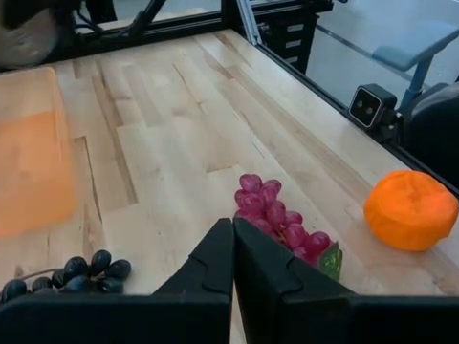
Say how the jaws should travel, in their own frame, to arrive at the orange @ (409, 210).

Right by 16.8 cm; down by 6.5 cm; forward by 14.5 cm.

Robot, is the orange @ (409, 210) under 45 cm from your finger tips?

Yes.

